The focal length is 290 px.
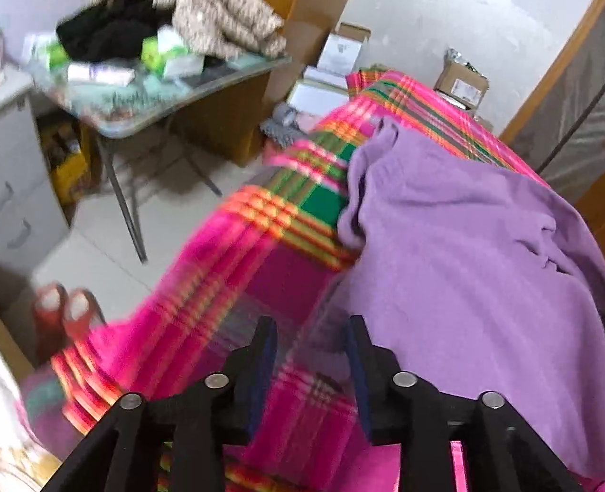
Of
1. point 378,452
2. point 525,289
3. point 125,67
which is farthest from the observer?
point 125,67

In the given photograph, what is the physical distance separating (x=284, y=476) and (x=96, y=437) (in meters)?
0.082

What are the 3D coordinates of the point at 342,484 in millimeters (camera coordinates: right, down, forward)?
(17, 108, 100)

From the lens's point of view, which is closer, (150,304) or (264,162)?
(150,304)

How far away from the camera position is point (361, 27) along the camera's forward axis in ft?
3.502

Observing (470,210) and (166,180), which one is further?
(166,180)

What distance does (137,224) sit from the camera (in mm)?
908

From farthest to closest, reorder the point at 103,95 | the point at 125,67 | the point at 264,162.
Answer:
the point at 264,162
the point at 125,67
the point at 103,95

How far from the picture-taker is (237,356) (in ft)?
0.296

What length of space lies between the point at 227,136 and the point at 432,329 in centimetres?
117.1

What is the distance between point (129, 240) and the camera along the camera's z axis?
0.868 m

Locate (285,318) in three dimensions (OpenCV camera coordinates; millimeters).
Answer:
(-8, 36, 144)

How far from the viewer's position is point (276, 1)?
26.30 inches

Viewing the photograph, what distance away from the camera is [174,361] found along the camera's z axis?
0.370 ft

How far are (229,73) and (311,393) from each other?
63.7 cm

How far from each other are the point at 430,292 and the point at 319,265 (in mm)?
65

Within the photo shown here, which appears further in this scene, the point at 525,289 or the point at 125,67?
the point at 125,67

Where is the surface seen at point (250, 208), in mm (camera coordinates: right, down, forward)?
(-32, -23, 179)

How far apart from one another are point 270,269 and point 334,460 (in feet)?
0.340

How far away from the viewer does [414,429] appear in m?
0.052

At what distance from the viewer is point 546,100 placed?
1.061 metres

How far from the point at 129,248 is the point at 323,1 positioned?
1128 millimetres

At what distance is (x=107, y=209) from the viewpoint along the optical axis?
2.934 feet
